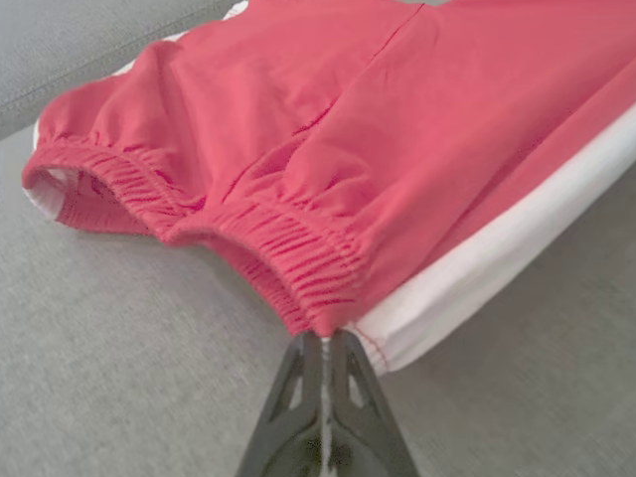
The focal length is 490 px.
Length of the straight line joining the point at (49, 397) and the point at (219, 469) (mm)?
Close to 73 millimeters.

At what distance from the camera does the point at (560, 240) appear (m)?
About 0.184 meters from the camera.

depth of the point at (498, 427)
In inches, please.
Roughly 5.6 inches from the viewpoint.

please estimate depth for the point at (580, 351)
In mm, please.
It's 155 millimeters away.

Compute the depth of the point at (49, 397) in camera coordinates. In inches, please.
I'd say 6.6 inches.

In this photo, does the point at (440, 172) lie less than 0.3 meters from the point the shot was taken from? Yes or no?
Yes.

